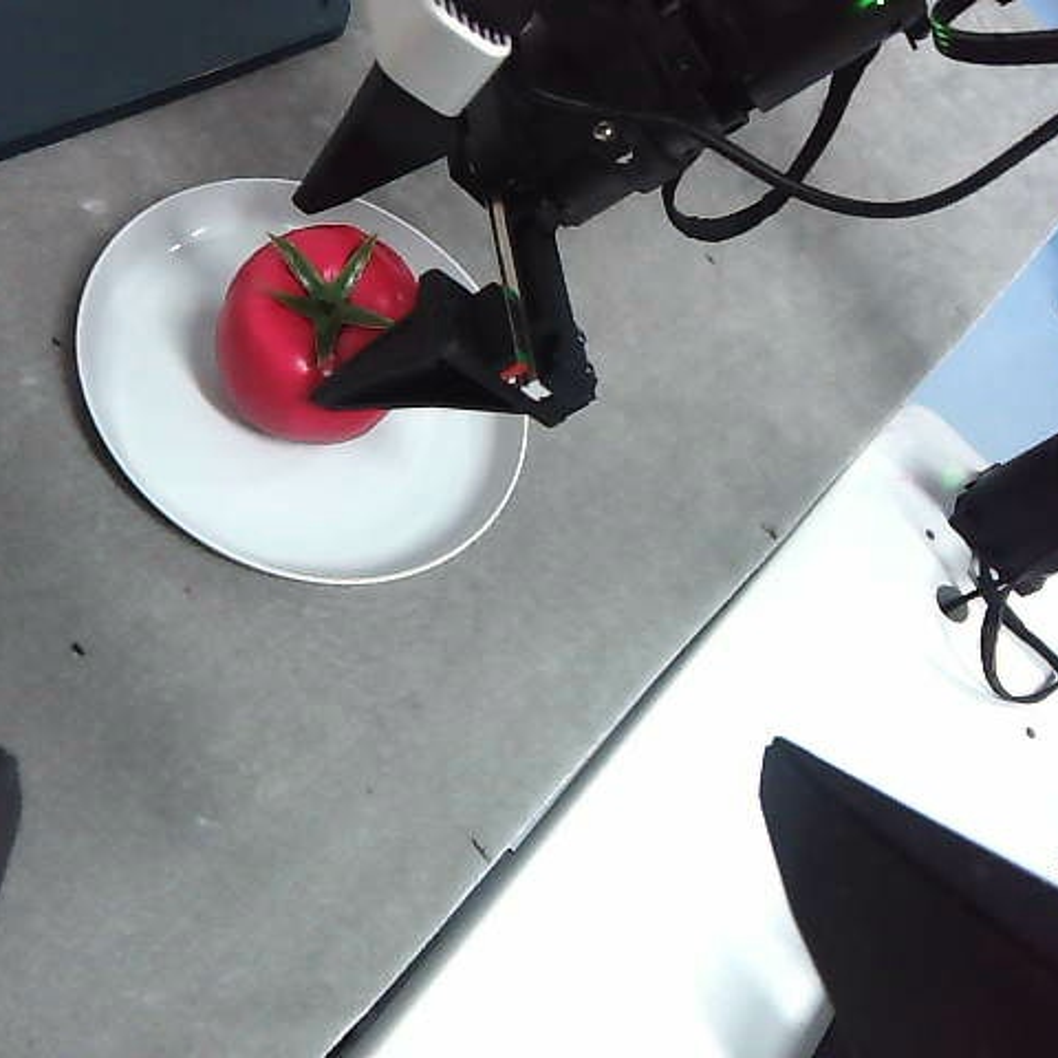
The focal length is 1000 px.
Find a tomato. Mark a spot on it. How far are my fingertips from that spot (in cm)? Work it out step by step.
Where the fingertips would meet: pixel (401, 770), depth ≈ 12.3 cm
Tomato: pixel (316, 296), depth ≈ 35.9 cm
Forward = object depth − fingertip depth = 35.9 − 12.3 = 23.6 cm
Right of the fingertips ≈ -2.9 cm
Down from the fingertips ≈ -11.4 cm
Total distance = √(forward² + right² + down²) = √(23.6² + (-2.9)² + (-11.4)²) = 26.4 cm
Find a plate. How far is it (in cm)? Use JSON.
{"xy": [373, 508], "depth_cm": 40.4}
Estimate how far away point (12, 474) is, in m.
0.358
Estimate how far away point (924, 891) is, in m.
0.088
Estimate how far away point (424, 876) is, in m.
0.354
